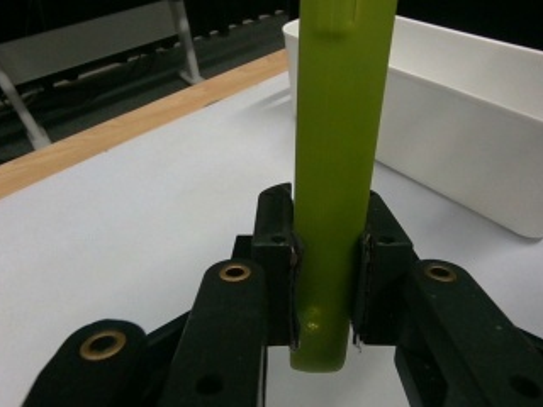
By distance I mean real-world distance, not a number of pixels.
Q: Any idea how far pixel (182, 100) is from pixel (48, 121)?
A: 1545 mm
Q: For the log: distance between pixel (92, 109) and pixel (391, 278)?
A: 1963 mm
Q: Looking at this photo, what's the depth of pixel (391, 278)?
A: 78 mm
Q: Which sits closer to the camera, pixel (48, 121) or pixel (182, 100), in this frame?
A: Pixel (182, 100)
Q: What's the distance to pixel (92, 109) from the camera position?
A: 1772 mm
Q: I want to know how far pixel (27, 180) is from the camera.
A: 393 mm
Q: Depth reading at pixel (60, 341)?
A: 236 mm
